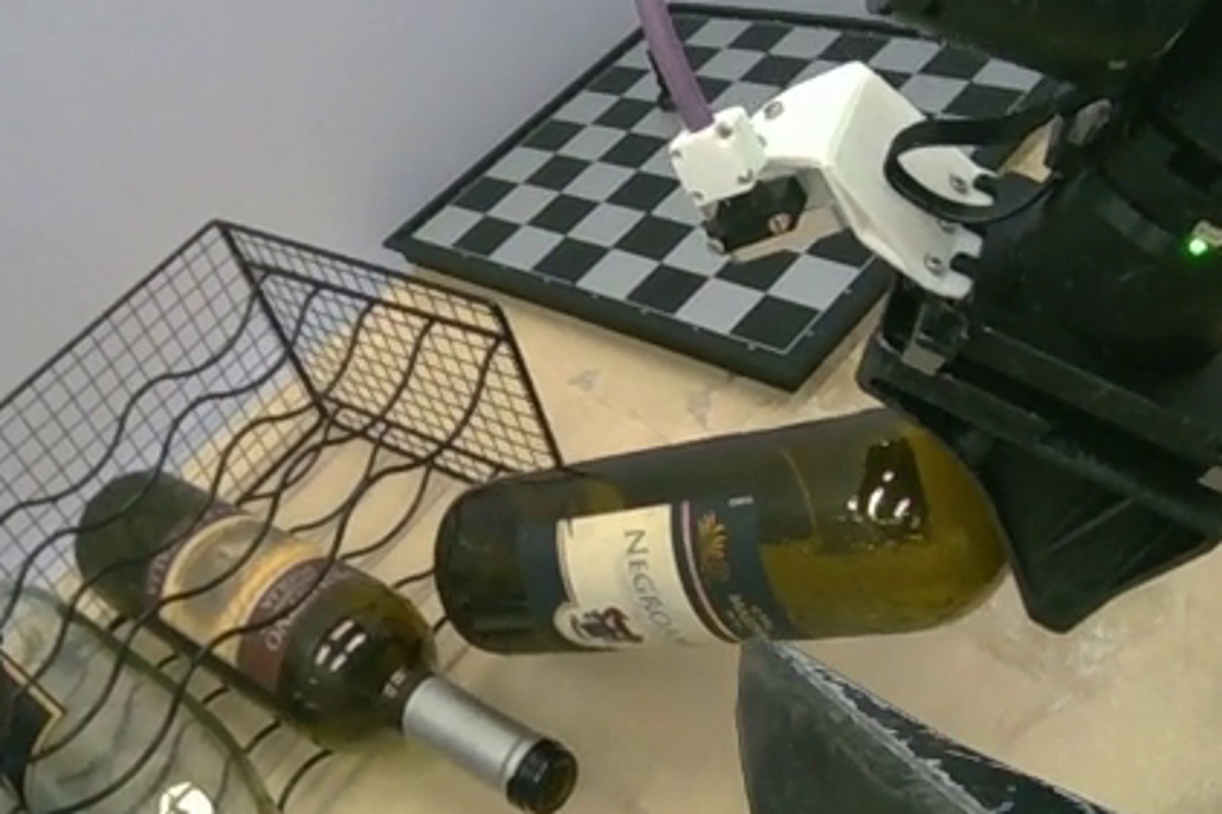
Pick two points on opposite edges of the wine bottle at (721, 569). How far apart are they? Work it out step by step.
True size ≈ 7.0 cm
Edges: (699, 440), (733, 640)
Size in pixels = √((733 - 699)² + (640 - 440)²) = 203 px
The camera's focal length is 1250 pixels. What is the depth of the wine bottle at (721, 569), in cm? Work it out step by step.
Depth = focal length · true size / size in pixels = 1250 · 7.0 / 203 = 43.1 cm
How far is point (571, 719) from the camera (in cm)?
54.1
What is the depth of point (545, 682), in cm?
56.0
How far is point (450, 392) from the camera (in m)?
0.722
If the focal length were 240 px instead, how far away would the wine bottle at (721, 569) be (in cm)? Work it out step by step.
Depth = focal length · true size / size in pixels = 240 · 7.0 / 203 = 8.3 cm
